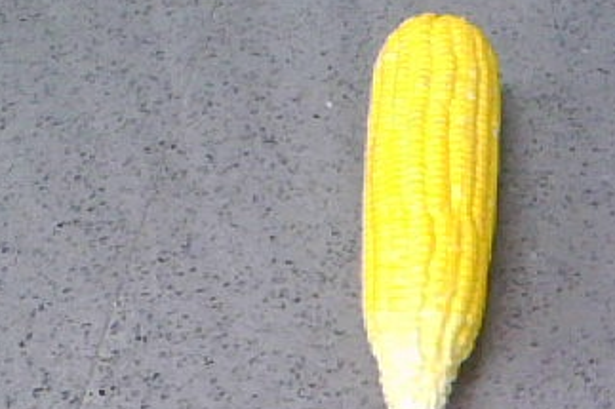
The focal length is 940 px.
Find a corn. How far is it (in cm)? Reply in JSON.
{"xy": [435, 111], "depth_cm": 34.1}
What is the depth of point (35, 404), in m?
0.32
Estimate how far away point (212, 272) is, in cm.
35.7
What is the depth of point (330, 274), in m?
0.36
